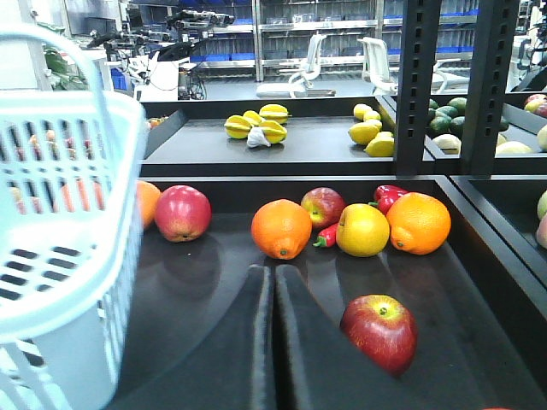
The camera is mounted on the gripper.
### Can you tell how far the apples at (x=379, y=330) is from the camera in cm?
Roughly 41.2 cm.

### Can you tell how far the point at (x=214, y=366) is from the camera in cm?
Roughly 6.9 cm.

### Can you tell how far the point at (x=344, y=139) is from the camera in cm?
Roughly 127.9 cm.

